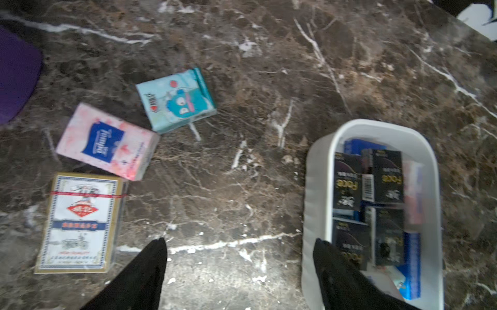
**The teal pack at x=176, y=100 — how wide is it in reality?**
2.7 inches

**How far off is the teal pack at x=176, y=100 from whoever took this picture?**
7.5 inches

